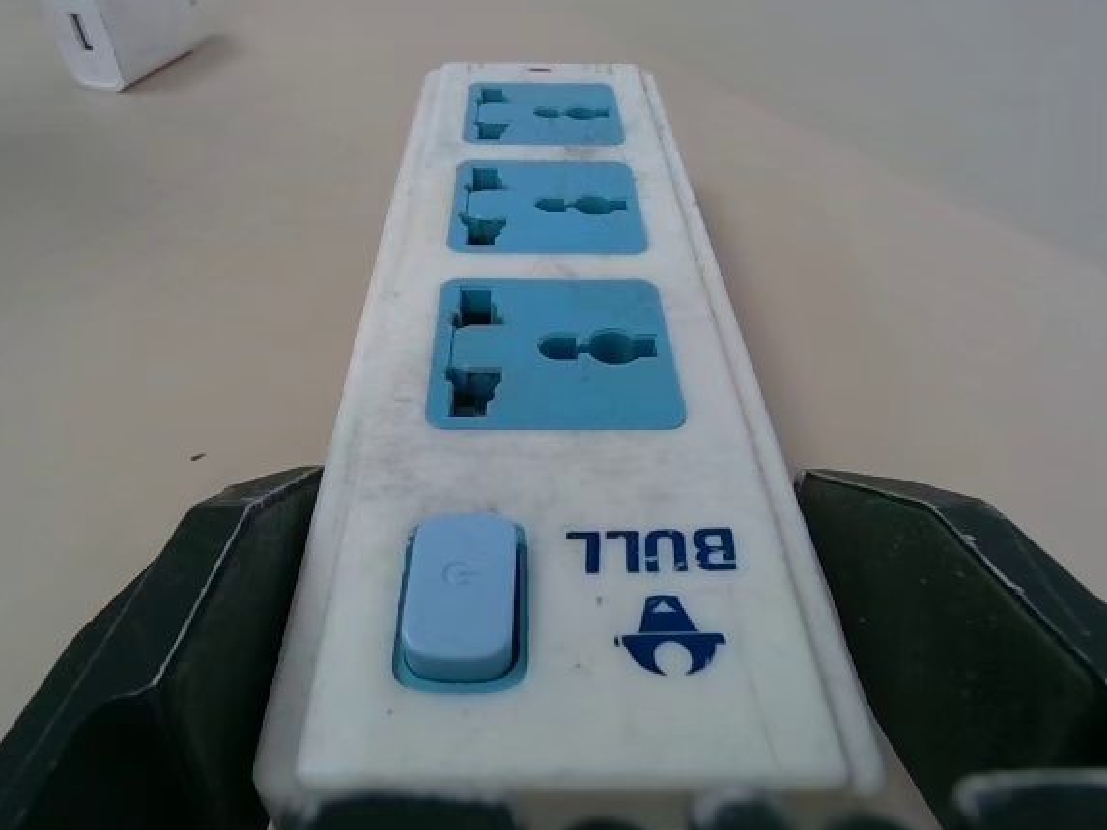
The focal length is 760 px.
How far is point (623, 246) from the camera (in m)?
0.11
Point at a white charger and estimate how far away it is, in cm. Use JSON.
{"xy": [122, 20], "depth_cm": 22.0}
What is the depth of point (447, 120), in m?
0.14
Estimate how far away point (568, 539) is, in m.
0.08
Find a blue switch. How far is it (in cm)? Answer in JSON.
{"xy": [462, 595], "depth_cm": 6.9}
